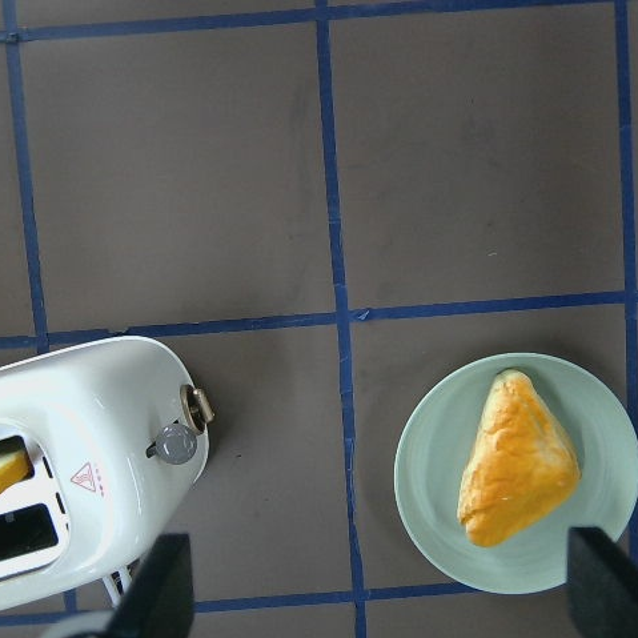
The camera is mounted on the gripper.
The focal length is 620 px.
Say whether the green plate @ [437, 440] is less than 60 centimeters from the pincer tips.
Yes.
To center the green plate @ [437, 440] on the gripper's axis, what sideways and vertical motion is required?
Right: 7.6 centimeters, down: 7.4 centimeters.
